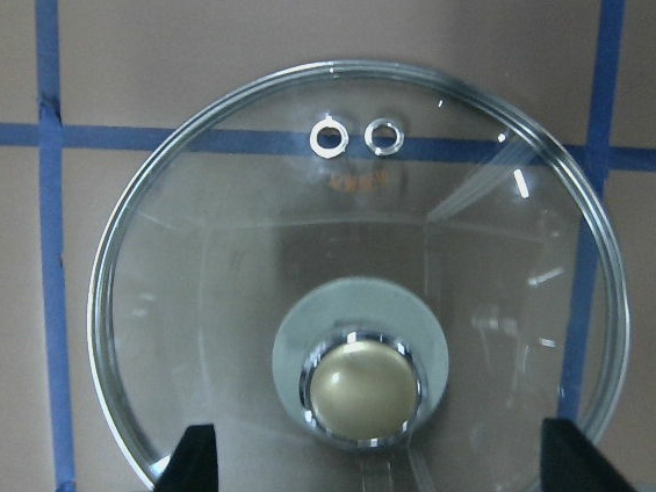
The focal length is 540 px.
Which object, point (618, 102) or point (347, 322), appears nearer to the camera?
point (347, 322)

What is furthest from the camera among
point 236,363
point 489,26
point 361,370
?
point 236,363

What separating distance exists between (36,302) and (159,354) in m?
0.061

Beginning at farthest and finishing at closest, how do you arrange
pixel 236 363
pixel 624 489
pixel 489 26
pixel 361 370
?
pixel 236 363 > pixel 489 26 > pixel 361 370 > pixel 624 489

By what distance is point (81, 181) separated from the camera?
0.239 meters

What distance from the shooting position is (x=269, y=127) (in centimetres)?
23.2

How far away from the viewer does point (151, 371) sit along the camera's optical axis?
25.2 centimetres

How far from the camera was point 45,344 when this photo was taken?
0.823 feet

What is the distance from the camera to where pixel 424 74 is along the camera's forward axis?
0.226 m

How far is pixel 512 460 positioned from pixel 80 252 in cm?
22.2

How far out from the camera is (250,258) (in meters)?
0.242

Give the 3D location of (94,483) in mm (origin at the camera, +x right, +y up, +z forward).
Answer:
(-113, -115, 261)

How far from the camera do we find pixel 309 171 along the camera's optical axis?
0.235m

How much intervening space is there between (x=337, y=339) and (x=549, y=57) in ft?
0.488

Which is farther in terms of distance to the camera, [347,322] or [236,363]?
[236,363]

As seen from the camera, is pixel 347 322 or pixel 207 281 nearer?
pixel 347 322

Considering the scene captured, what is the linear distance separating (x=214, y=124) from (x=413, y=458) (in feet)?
0.588

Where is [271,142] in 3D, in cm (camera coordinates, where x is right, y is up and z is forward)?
(-2.5, 4.5, 23.3)

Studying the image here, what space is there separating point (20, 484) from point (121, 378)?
0.250 feet

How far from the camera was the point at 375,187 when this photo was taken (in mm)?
236

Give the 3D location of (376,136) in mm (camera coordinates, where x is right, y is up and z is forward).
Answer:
(21, 48, 232)

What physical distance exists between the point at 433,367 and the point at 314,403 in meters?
0.051

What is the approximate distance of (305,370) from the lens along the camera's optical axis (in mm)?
195
